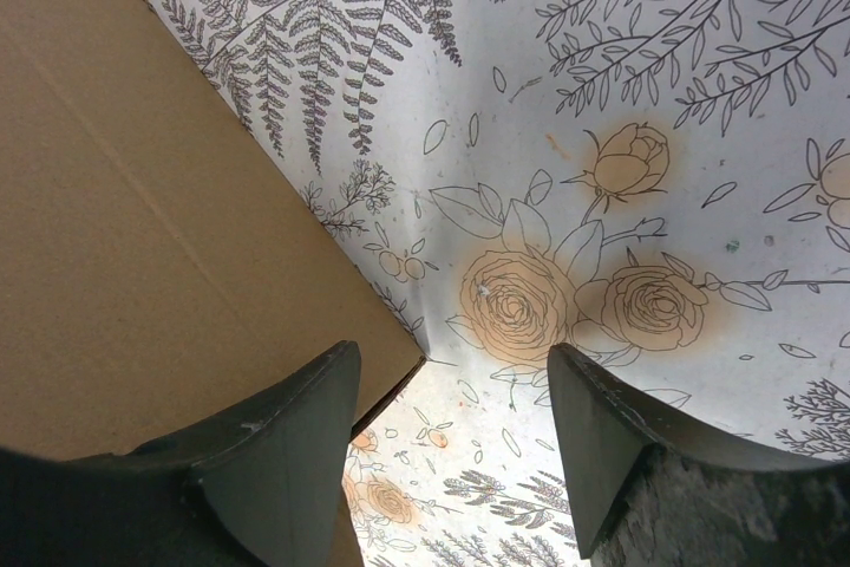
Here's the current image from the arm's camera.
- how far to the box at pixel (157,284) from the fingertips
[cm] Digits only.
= 8.1
